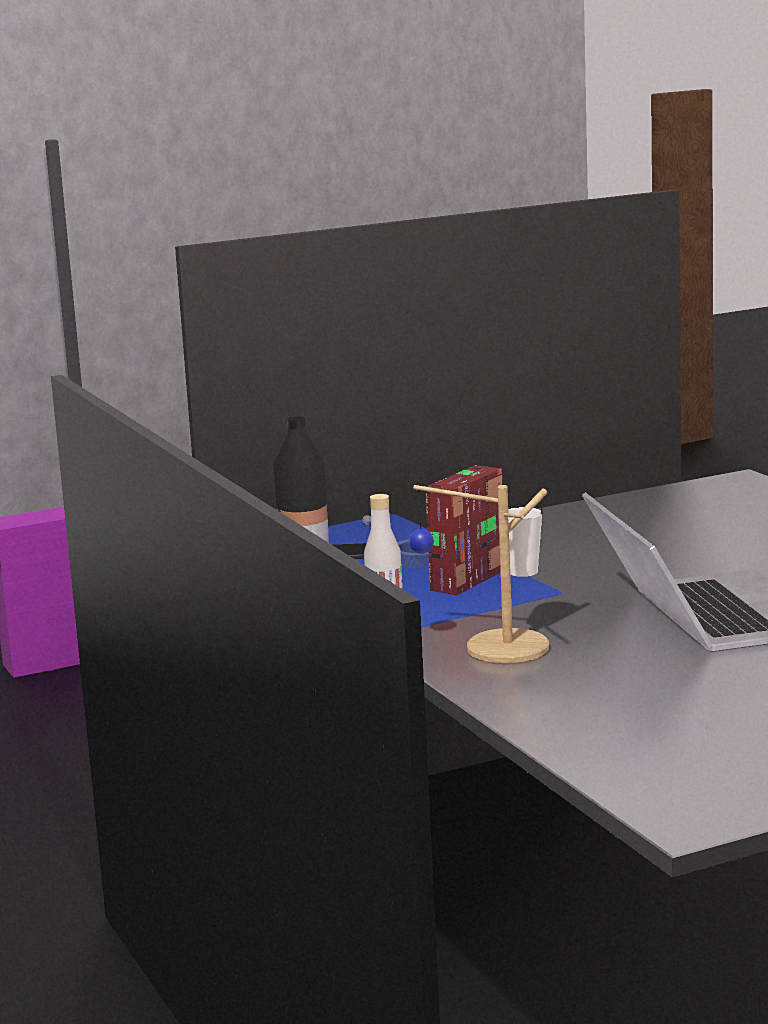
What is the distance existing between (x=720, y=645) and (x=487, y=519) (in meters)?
0.541

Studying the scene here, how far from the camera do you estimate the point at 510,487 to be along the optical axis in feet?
13.357

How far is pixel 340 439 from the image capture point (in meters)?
3.873

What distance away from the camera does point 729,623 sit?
3.067 metres

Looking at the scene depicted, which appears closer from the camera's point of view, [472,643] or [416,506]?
[472,643]

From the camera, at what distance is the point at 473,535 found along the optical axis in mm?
3323

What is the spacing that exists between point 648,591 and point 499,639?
0.998 ft

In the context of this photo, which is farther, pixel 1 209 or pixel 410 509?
pixel 1 209

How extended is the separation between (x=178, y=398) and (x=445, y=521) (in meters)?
3.180

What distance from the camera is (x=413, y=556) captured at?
11.350 feet

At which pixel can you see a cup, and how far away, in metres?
(525, 543), 3.033 metres

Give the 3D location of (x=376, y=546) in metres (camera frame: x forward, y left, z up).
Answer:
(3.085, 0.012, -0.056)

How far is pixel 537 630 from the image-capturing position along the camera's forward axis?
3.118m

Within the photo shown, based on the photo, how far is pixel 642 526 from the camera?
363.8 cm

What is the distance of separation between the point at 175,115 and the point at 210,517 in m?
3.763

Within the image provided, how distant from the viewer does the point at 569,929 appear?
348.0 cm

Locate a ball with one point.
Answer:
(421,541)

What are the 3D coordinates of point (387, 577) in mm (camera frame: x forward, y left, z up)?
(3093, -6, -106)

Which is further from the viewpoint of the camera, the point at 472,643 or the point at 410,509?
the point at 410,509
